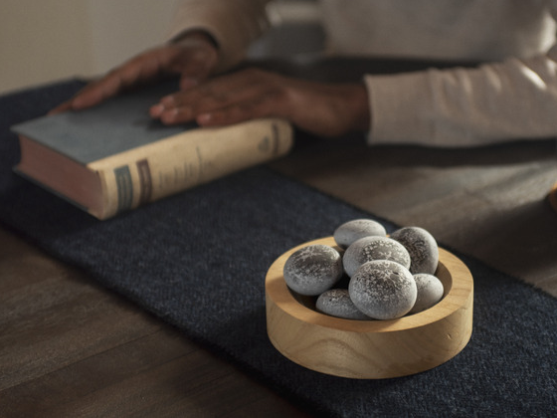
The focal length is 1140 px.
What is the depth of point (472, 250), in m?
0.864
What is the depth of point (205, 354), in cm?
75.3
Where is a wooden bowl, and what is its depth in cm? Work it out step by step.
Location: (371, 336)
Endpoints: (268, 328), (470, 326)
Span in pixels = √((470 - 268)² + (328 - 326)²) = 202 px
Physical span ≈ 12.8 cm
Distance from the camera = focal length × physical span / span in pixels = 1140 × 12.8 / 202 = 72.2 cm
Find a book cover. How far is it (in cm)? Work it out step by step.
Location: (137, 152)
Endpoints: (22, 158), (290, 142)
Span in pixels = √((290 - 22)² + (158 - 142)²) = 268 px
Physical span ≈ 22.7 cm
Distance from the camera = focal length × physical span / span in pixels = 1140 × 22.7 / 268 = 96.6 cm
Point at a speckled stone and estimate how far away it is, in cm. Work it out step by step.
Location: (374, 253)
Endpoints: (344, 256), (406, 250)
Span in pixels = √((406 - 344)² + (256 - 250)²) = 62 px
Physical span ≈ 4.0 cm
Distance from the camera = focal length × physical span / span in pixels = 1140 × 4.0 / 62 = 73.5 cm
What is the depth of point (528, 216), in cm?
91.4
